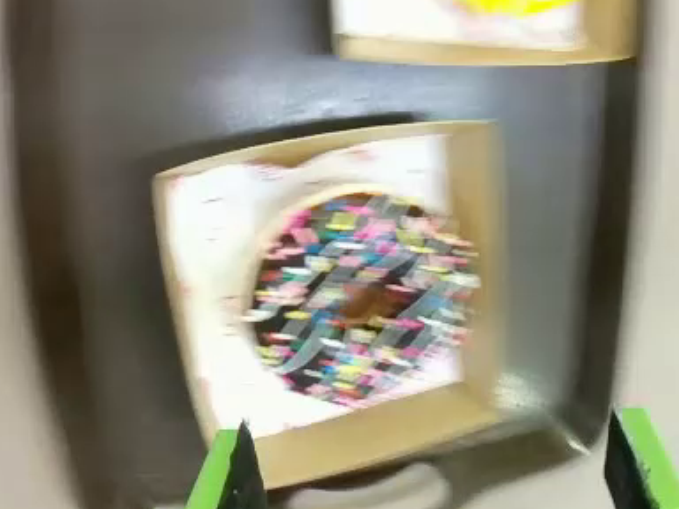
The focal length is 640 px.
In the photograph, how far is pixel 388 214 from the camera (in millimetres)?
245

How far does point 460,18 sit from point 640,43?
9.2cm

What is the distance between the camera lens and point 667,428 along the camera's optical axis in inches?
15.45

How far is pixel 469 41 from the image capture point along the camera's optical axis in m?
0.265

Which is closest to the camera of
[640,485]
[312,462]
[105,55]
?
[640,485]

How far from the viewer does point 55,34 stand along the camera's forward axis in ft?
0.758

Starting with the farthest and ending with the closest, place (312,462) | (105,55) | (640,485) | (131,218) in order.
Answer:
(312,462) > (131,218) > (105,55) > (640,485)

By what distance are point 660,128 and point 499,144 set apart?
107 mm

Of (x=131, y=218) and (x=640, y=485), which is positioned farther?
(x=131, y=218)

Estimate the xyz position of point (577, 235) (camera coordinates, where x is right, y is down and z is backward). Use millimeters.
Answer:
(125, -9, -321)

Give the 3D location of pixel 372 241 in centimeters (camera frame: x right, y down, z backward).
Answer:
(1.2, -0.5, -24.4)

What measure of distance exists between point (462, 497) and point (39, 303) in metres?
0.231

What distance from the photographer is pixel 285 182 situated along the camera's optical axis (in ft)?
0.874

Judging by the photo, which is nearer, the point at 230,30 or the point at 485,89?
the point at 230,30

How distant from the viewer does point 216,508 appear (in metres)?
0.111

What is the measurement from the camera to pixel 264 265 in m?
0.245

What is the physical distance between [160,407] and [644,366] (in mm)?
286

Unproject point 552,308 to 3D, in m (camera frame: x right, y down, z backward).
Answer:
(0.114, 0.030, -0.331)

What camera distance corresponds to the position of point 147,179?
0.258 m

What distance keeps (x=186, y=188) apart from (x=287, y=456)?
0.427ft

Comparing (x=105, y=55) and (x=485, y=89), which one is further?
(x=485, y=89)

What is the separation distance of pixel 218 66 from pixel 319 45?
0.142 feet

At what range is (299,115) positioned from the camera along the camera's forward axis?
0.266m
